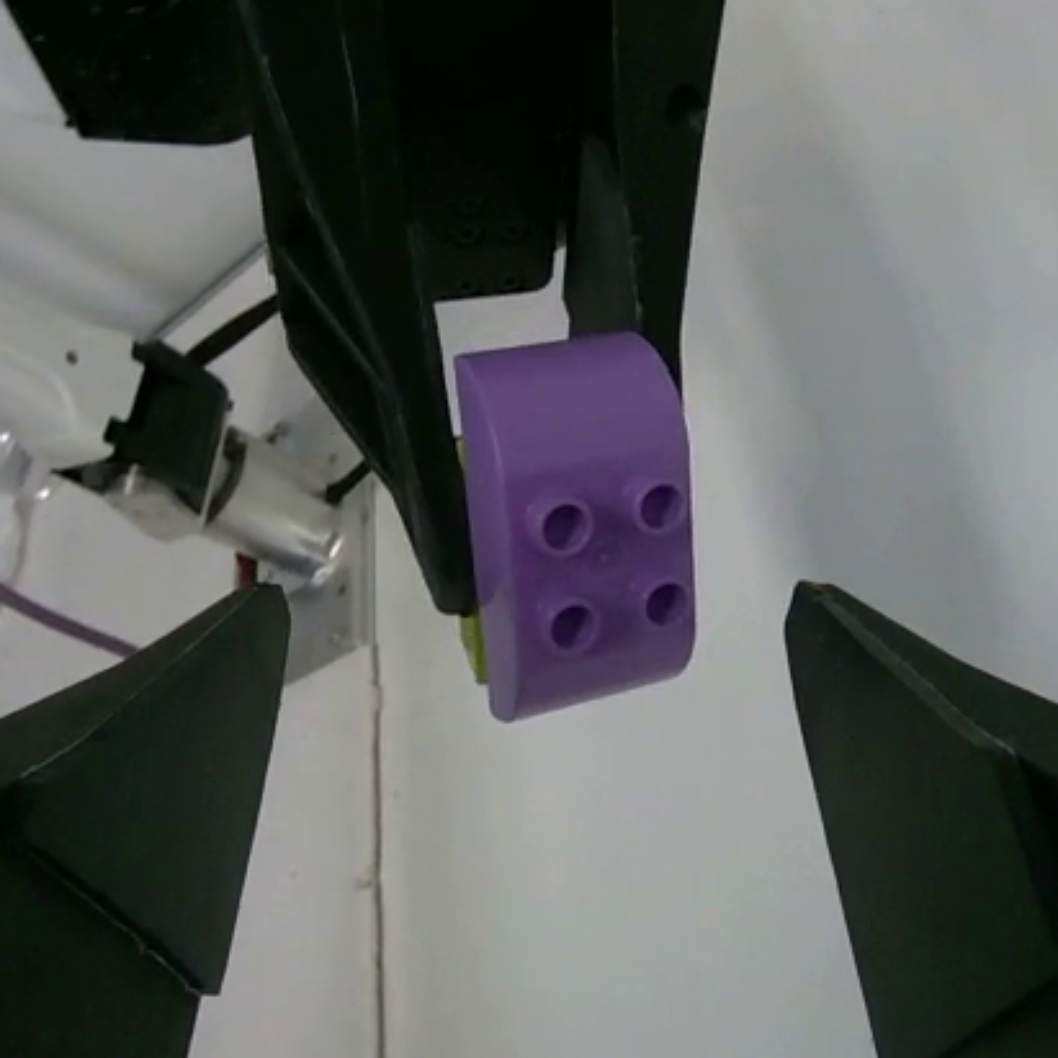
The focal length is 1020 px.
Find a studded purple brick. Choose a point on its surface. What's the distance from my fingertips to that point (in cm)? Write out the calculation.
Where the fingertips would meet: at (535, 613), depth ~ 14.9 cm
Studded purple brick: at (572, 426), depth ~ 15.5 cm
Ahead = object depth - fingertip depth = 15.5 - 14.9 = 0.6 cm
Right of the fingertips ~ 0.6 cm
Down from the fingertips ~ -2.8 cm
Straight-line distance = sqrt(ahead**2 + right**2 + down**2) = sqrt(0.6**2 + 0.6**2 + (-2.8)**2) = 2.9 cm
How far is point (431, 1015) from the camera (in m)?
0.431
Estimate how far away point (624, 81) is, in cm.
17.1
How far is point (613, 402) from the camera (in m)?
0.158
